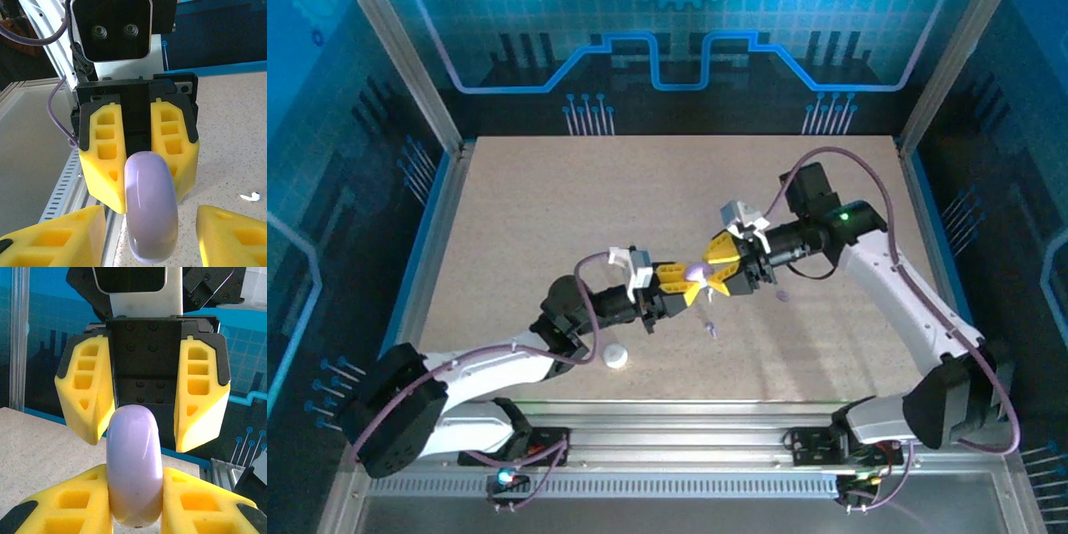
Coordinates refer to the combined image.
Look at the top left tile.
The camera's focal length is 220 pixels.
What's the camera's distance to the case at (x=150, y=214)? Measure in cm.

8.0 cm

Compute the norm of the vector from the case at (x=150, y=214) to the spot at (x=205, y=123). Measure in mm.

480 mm

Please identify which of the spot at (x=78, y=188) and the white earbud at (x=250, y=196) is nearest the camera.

The white earbud at (x=250, y=196)

